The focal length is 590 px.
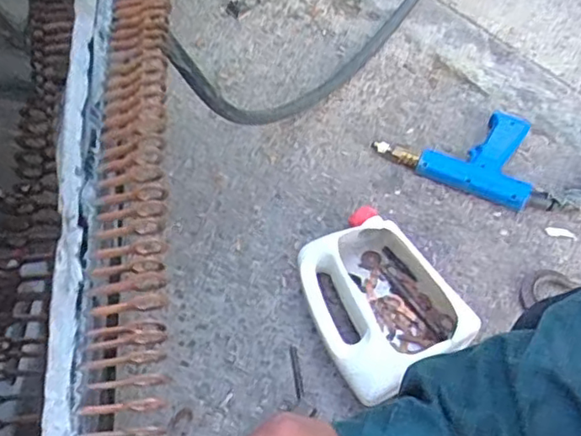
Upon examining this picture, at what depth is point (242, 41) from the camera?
1121 mm

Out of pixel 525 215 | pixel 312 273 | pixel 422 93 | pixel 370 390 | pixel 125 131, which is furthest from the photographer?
pixel 422 93

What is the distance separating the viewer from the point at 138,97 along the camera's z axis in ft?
1.57

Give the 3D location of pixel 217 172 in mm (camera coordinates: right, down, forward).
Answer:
(-120, -74, 977)

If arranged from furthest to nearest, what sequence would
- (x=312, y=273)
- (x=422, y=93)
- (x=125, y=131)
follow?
(x=422, y=93), (x=312, y=273), (x=125, y=131)

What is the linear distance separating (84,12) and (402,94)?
0.65 metres

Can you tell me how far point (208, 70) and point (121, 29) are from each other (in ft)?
1.87

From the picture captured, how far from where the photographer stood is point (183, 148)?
100.1 cm

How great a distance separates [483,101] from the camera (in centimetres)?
101.8

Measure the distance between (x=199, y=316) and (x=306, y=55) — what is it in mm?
530

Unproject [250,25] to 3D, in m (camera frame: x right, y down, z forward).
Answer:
(-0.077, -0.369, 1.141)

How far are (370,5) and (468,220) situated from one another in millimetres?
499

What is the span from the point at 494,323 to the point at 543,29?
1.883 feet

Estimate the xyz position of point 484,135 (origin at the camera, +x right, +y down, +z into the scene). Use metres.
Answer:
(0.326, -0.139, 1.000)

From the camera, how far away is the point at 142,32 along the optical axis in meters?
0.53

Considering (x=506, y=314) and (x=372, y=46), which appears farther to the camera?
(x=372, y=46)

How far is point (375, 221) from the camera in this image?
814 millimetres

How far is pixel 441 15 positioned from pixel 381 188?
0.40m

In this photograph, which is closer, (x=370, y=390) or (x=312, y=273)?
(x=370, y=390)

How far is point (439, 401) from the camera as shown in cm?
38.3

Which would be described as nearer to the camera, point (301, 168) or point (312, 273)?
point (312, 273)

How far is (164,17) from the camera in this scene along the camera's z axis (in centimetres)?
53.1

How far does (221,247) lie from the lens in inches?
35.85
